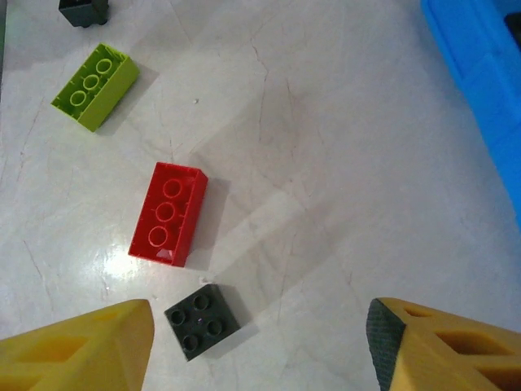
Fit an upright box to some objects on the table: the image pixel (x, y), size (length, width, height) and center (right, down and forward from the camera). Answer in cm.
1. red toy brick: [164, 230], [6.3, 3.5, 2.4], [-5.8, 1.3, 21.3] cm
2. green toy brick: [105, 76], [6.3, 3.7, 2.3], [-12.7, -8.5, 25.2] cm

